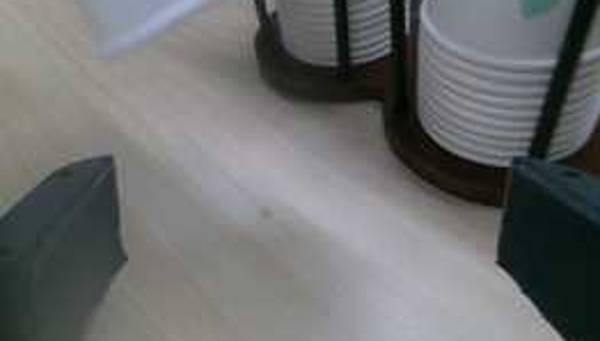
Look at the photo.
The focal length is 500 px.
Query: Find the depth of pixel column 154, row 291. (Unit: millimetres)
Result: That's 200 millimetres.
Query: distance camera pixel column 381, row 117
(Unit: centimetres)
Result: Looks like 25.0 centimetres.
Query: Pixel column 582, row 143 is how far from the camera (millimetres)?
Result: Roughly 205 millimetres.
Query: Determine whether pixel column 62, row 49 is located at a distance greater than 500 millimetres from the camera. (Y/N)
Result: N.
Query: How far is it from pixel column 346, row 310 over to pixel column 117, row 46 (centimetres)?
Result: About 12.1 centimetres.
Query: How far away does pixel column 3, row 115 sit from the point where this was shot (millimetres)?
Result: Pixel column 3, row 115 sits about 296 millimetres away.
